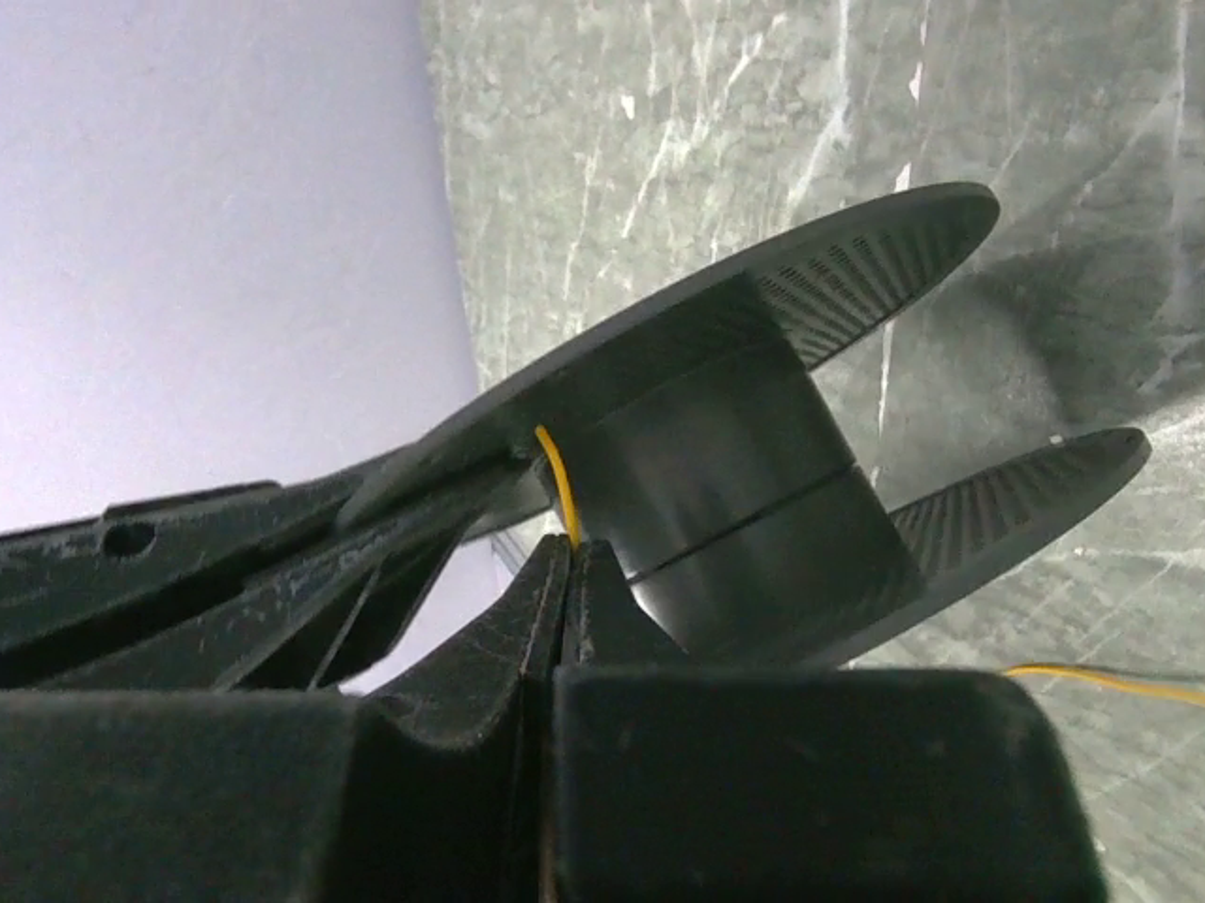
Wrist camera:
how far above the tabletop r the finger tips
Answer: 16.5 cm
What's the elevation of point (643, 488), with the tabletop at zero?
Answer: 13.5 cm
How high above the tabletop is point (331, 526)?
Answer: 20.2 cm
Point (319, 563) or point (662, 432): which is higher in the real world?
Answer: Point (319, 563)
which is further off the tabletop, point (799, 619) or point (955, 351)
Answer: Point (799, 619)
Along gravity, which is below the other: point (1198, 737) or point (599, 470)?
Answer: Point (1198, 737)
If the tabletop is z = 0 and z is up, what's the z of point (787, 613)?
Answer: 11.8 cm
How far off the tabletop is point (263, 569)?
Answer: 21.8 cm
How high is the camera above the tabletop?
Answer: 21.3 cm
